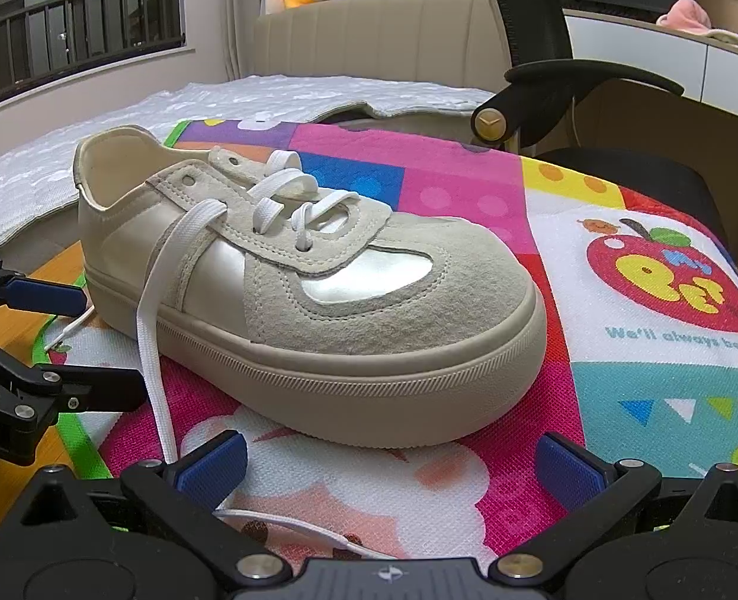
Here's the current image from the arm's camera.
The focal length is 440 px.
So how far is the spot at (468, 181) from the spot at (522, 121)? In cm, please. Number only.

35.4

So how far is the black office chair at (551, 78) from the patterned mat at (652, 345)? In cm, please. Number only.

49.0

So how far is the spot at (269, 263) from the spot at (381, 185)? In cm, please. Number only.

20.5

